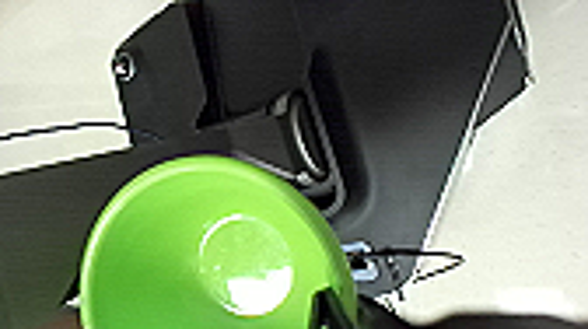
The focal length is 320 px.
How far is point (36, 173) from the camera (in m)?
0.207
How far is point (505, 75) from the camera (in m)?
0.344
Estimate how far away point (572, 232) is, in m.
0.591
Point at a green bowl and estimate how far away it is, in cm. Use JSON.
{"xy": [218, 253], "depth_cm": 18.0}
